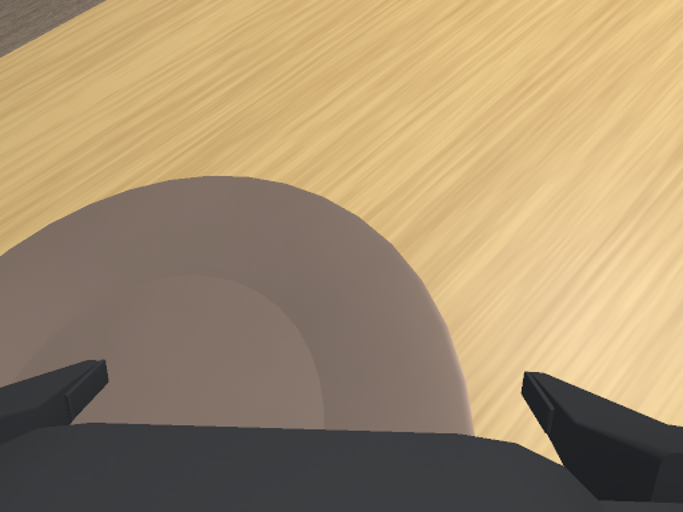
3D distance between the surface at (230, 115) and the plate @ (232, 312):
15 cm
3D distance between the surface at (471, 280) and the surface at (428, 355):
5 cm
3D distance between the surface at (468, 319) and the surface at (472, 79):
16 cm
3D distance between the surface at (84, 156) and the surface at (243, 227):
15 cm
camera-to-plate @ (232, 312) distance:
21 cm
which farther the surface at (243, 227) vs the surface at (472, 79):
the surface at (472, 79)
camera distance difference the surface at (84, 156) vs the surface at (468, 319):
10 cm
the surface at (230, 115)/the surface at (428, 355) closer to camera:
the surface at (428, 355)
